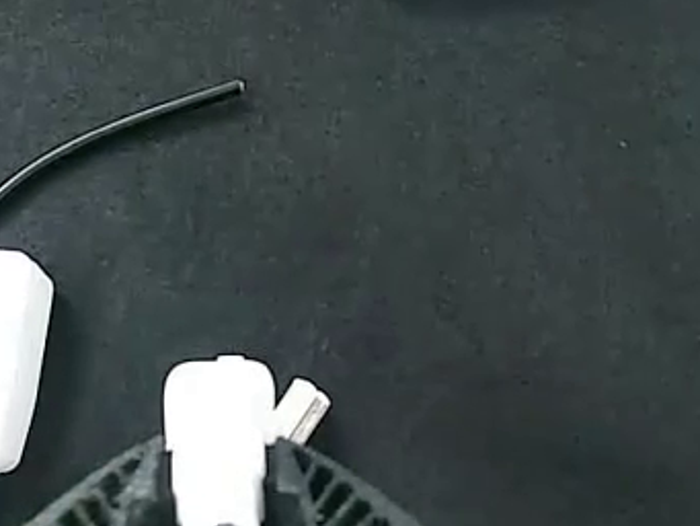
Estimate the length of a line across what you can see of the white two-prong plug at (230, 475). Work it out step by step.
Real span: about 1.3 cm
Edges: (171, 477), (264, 474)
Apparent span = sqrt((264 - 171)^2 + (477 - 474)^2) = 93 px
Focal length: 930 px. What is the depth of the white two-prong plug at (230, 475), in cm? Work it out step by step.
Distance from the camera = focal length * real span / apparent span = 930 * 1.3 / 93 = 13.0 cm
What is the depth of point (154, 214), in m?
0.234
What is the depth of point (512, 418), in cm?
21.4
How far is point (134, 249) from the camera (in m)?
0.232
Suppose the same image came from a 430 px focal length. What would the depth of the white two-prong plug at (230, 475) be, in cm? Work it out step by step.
Distance from the camera = focal length * real span / apparent span = 430 * 1.3 / 93 = 6.0 cm
